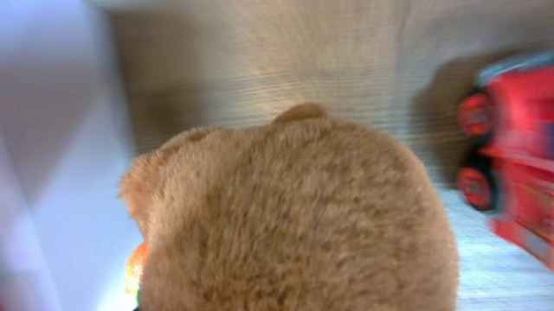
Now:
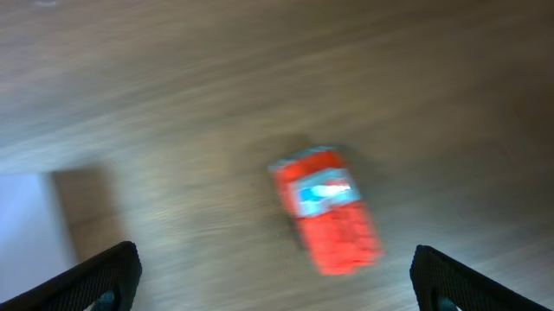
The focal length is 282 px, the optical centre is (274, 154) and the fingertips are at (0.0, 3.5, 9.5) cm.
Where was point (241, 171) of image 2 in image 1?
[413, 64]
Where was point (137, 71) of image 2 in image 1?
out of view
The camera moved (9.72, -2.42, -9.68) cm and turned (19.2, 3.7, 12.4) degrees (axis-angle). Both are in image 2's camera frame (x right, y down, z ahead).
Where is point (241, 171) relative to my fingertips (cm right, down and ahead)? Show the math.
Match in image 1: (413, 64)
Lens distortion: small
Without the rotation = (413, 64) rotated by (-19.2, -3.7, -12.4) degrees = (373, 139)
Parallax in x = 373 − 241 = 132 px
Pixels from centre = 373 − 274 = 99 px
Depth = (focal length × move right − pixels from centre × move ahead) ÷ parallax = (282 × 9.72 − 99 × (-9.68)) ÷ 132 = (2741.04 − (-958.32)) ÷ 132 = 3699.36 ÷ 132 = 28.0 cm
Right of the camera = (x − centre x) × depth ÷ focal length = (241 − 274) × 28.0 ÷ 282 = -3.3 cm
Down from the camera = (y − centre y) × depth ÷ focal length = (171 − 154) × 28.0 ÷ 282 = 1.7 cm
Offset = (right, down, depth) − fingertips = (-3.3, 1.7, 28.0) − (0.0, 3.5, 9.5) = (-3.3, -1.8, 18.5) cm
Is that point where the fingertips would close? no
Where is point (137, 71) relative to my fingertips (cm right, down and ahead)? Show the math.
Match in image 1: out of view, so can't triangulate
Depth ≈ 28.5 cm
Right of the camera ≈ -14.0 cm
Down from the camera ≈ -8.5 cm
Offset = (right, down, depth) − fingertips = (-14.0, -8.5, 28.5) − (0.0, 3.5, 9.5) = (-14.0, -12.0, 19.0) cm
Is that point where the fingertips would close? no
